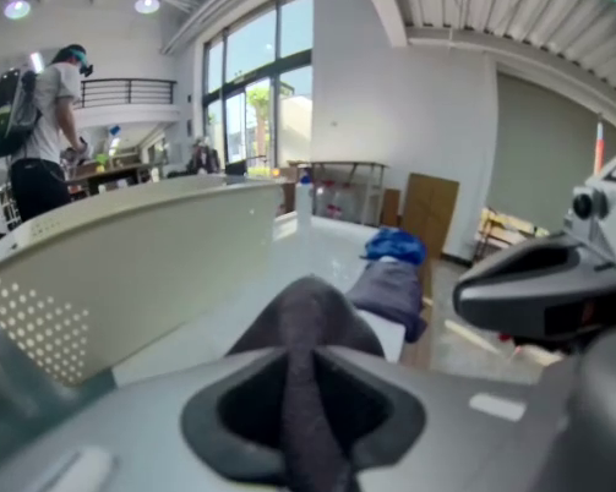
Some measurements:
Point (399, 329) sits 192 millimetres from the camera.
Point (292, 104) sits 2750 millimetres from the camera.
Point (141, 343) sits 131 millimetres from the camera.
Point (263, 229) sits 248 millimetres from the camera.
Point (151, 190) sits 275 millimetres from the camera.
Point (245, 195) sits 197 millimetres from the camera.
